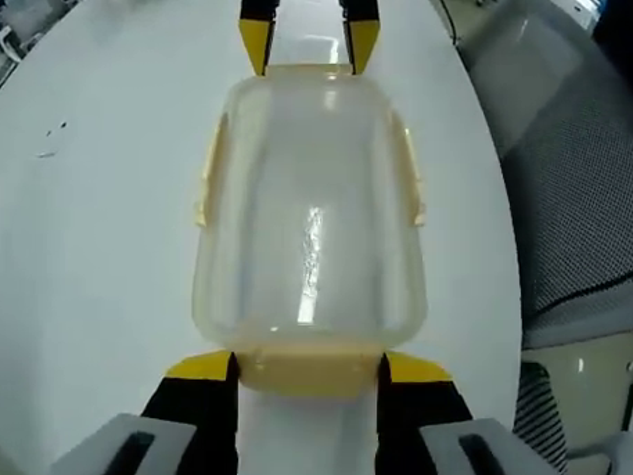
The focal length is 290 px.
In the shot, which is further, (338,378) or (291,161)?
(291,161)

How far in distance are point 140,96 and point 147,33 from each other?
0.210m

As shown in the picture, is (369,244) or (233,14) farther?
(233,14)

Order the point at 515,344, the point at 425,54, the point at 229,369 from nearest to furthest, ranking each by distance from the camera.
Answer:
the point at 229,369 → the point at 515,344 → the point at 425,54

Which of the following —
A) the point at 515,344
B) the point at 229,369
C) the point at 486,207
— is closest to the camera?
the point at 229,369

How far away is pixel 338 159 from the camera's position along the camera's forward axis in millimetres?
224

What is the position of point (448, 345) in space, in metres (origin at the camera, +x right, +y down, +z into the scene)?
(0.107, 0.090, 0.212)

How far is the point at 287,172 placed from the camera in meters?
0.222

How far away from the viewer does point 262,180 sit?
22.0 centimetres

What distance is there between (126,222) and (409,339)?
0.276 m

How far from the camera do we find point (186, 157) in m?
0.271

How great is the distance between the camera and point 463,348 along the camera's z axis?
211 mm

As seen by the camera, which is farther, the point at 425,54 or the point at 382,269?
the point at 425,54

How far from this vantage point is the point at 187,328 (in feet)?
0.704

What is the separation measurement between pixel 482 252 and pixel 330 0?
1.581 feet

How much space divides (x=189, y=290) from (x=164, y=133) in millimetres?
182

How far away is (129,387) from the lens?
19.3 centimetres

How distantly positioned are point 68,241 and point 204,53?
310mm

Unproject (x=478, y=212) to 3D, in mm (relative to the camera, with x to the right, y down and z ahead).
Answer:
(158, -22, 254)

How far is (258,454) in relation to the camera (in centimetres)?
18.0

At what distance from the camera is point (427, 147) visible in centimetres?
27.9

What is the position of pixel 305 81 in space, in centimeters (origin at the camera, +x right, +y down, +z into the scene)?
(-0.8, -11.4, 19.4)

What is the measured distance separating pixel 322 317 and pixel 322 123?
0.146 metres
